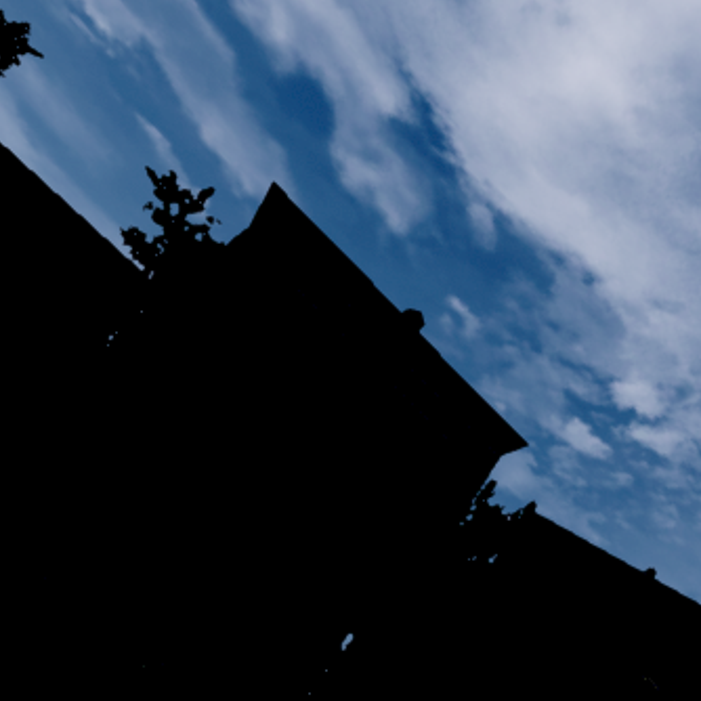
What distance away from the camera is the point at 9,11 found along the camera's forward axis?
9171 centimetres

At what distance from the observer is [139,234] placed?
49.3ft

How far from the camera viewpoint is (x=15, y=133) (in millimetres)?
91635

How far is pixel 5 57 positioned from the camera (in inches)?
626

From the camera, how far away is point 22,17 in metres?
92.1

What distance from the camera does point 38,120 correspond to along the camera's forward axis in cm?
9249

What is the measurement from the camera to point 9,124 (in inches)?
3602

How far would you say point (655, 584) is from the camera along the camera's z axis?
2167 centimetres
